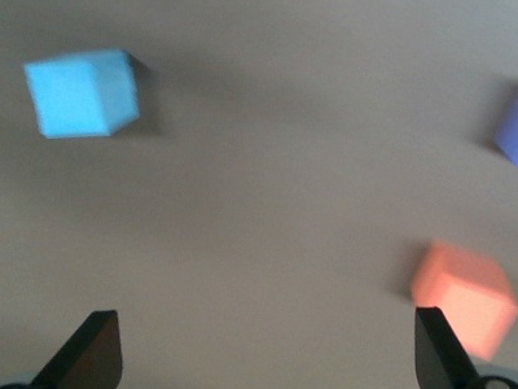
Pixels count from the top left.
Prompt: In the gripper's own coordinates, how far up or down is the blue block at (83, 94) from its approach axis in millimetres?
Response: up 65

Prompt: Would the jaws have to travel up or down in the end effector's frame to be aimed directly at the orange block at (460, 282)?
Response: down

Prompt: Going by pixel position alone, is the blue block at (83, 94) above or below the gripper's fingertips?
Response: Above

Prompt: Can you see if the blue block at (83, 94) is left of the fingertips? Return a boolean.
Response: True

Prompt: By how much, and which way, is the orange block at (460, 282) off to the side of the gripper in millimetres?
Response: right 145

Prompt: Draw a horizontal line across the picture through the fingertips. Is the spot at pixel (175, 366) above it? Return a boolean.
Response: False

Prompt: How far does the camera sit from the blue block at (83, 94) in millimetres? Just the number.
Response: 396

